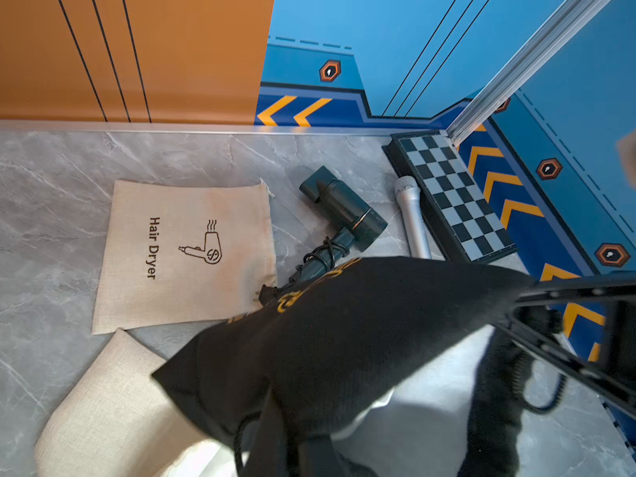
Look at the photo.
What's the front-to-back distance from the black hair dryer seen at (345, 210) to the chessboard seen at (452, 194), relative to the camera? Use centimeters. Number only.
14.6

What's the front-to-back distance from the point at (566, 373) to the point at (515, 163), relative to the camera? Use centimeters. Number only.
56.0

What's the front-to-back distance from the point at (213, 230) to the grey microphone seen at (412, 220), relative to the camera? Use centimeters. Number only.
12.9

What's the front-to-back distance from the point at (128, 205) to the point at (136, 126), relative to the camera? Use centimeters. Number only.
7.2

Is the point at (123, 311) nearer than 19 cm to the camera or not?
no

